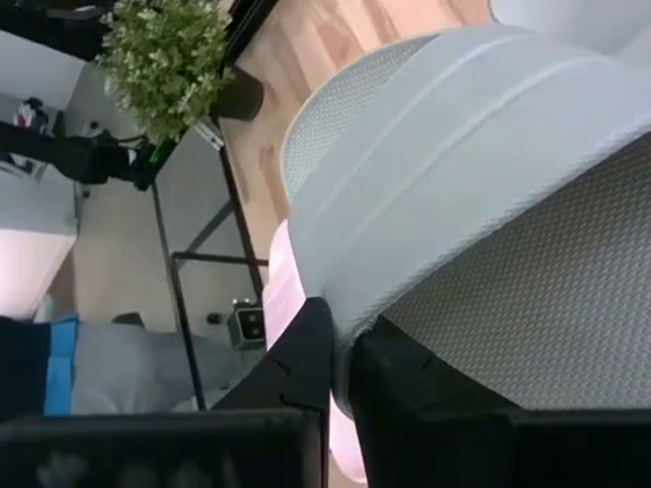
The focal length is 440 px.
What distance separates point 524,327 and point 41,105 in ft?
14.221

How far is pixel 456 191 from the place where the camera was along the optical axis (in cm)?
9.3

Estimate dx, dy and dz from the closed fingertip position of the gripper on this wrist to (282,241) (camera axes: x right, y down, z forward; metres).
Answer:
(-0.047, -0.020, 0.317)

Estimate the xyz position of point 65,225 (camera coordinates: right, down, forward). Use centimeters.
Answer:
(-220.4, -15.6, 361.9)

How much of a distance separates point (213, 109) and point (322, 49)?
0.169 m

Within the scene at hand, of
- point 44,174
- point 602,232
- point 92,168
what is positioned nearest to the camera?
point 602,232

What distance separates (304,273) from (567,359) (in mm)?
88

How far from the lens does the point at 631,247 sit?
0.439 ft

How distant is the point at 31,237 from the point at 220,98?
370.5 cm

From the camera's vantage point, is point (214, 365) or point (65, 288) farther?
point (65, 288)

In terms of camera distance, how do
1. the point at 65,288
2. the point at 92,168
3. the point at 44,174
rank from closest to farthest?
the point at 92,168 < the point at 44,174 < the point at 65,288

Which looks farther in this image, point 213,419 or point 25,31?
point 25,31

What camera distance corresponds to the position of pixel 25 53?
10.761 feet

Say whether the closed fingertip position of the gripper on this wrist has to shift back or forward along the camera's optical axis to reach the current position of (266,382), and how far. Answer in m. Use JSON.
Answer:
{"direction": "back", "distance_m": 0.044}

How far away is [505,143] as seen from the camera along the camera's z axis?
0.092 meters

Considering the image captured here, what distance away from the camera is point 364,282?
0.322ft

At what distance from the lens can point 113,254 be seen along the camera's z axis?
3.324m

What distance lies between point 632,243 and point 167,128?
52.6 centimetres

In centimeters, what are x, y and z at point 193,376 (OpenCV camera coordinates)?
(-31.1, 31.1, 102.4)

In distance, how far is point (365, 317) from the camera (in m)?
0.091

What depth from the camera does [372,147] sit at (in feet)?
0.395

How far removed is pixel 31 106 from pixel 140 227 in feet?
5.071

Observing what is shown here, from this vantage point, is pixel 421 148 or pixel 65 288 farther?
pixel 65 288

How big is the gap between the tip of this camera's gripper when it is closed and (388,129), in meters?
0.051

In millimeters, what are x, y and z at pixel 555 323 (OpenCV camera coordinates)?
(72, 25, 142)

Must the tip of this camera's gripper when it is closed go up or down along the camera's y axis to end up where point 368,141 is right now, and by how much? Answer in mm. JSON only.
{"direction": "up", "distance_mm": 46}

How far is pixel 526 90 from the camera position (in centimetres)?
9.6
